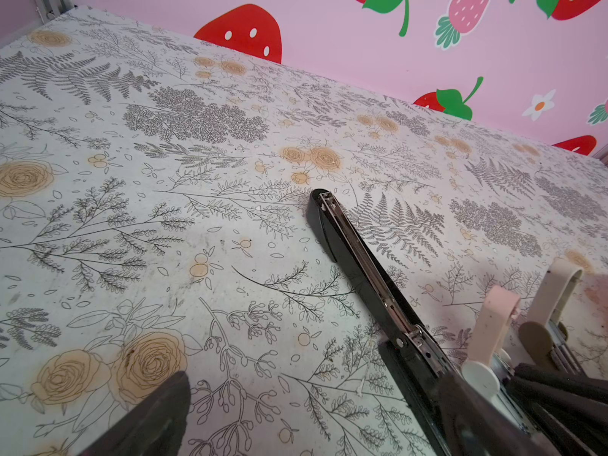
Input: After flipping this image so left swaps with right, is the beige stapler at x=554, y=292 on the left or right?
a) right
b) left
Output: b
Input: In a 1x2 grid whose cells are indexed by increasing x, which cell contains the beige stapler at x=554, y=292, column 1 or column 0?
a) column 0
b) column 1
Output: b
